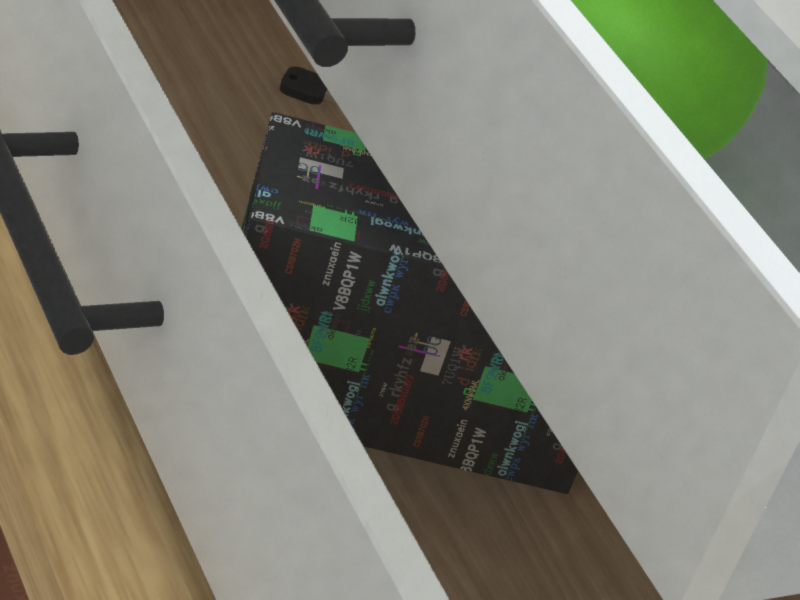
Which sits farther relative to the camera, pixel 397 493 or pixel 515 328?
pixel 397 493

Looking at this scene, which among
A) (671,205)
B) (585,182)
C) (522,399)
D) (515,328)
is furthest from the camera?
(522,399)

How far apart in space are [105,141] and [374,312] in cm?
10.7

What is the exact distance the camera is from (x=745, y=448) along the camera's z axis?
0.468 m

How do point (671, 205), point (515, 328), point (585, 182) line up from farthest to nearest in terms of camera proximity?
point (515, 328) → point (585, 182) → point (671, 205)

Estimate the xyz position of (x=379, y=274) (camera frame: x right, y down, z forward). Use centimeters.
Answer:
(-0.6, -0.8, 63.2)

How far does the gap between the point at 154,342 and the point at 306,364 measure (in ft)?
0.308

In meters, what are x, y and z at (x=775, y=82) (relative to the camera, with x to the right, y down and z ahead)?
(0.135, -0.078, 0.730)

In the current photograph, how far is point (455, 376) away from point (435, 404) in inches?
0.53

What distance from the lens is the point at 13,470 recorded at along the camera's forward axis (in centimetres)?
64.5

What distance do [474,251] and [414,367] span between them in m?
0.090

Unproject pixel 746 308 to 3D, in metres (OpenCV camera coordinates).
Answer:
(0.079, 0.002, 0.465)

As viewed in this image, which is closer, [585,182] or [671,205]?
[671,205]

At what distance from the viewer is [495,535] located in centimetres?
65.8

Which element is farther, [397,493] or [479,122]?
[397,493]

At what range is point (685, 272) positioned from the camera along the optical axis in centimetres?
48.5

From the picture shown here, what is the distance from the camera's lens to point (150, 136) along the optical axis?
62.9 centimetres

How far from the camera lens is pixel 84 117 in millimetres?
681

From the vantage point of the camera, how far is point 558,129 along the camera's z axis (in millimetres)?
530

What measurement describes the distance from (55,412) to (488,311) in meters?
0.174

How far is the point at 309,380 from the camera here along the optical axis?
0.553 m

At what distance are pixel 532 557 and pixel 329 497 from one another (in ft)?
0.461

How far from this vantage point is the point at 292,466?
551mm
